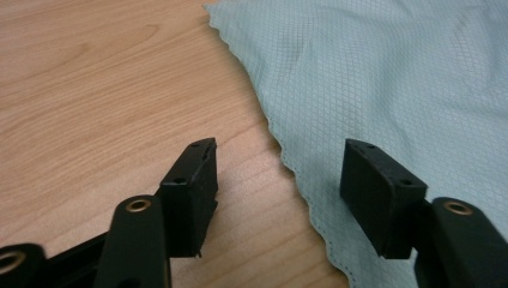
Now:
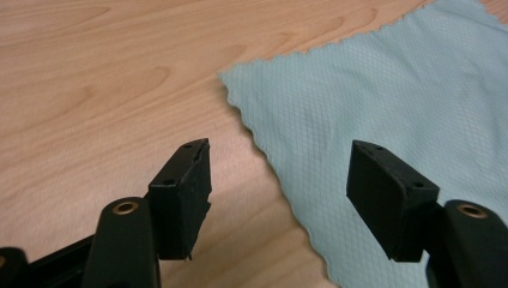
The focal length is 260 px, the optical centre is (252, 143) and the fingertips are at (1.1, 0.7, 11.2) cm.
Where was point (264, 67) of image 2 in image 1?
[248, 4]
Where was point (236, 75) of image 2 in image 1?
[220, 7]
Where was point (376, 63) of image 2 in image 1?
[365, 0]
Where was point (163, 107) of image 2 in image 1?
[151, 55]
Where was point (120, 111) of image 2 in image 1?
[111, 60]
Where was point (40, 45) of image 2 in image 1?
[47, 15]
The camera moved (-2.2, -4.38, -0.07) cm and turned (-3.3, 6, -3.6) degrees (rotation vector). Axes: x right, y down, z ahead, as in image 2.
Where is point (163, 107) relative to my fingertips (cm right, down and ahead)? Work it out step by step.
Match in image 1: (151, 55)
Lens distortion: small
Corrected for the turn = (151, 55) rotated by (3.3, -6, 3.6) degrees = (122, 26)
Disparity in y = 26 - 107 = -81 px
Pixels from centre = 26 - 143 = -117 px
Depth = (focal length * move down - pixels from centre * move ahead) / disparity = (260 * (-4.38) - (-117) * (-0.07)) / (-81) = (-1138.8 - 8.19) / (-81) = -1146.99 / (-81) = 14.2 cm
Right of the camera = (x - centre x) * depth / focal length = (163 - 252) * 14.2 / 260 = -4.9 cm
Down from the camera = (y - centre y) * depth / focal length = (107 - 143) * 14.2 / 260 = -2.0 cm
Offset = (right, down, depth) - fingertips = (-4.9, -2.0, 14.2) - (1.1, 0.7, 11.2) = (-6.0, -2.7, 3.0) cm
Between the fingers? no
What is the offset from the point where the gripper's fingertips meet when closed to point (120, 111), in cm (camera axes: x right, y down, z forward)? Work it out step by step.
Match in image 1: (111, 60)
Lens distortion: small
Corrected for the turn = (111, 60) rotated by (3.3, -6, 3.6) degrees = (76, 27)
Disparity in y = 27 - 111 = -84 px
Pixels from centre = 27 - 143 = -116 px
Depth = (focal length * move down - pixels from centre * move ahead) / disparity = (260 * (-4.38) - (-116) * (-0.07)) / (-84) = (-1138.8 - 8.12) / (-84) = -1146.92 / (-84) = 13.7 cm
Right of the camera = (x - centre x) * depth / focal length = (120 - 252) * 13.7 / 260 = -7.0 cm
Down from the camera = (y - centre y) * depth / focal length = (111 - 143) * 13.7 / 260 = -1.7 cm
Offset = (right, down, depth) - fingertips = (-7.0, -1.7, 13.7) - (1.1, 0.7, 11.2) = (-8.1, -2.4, 2.5) cm
Between the fingers? no
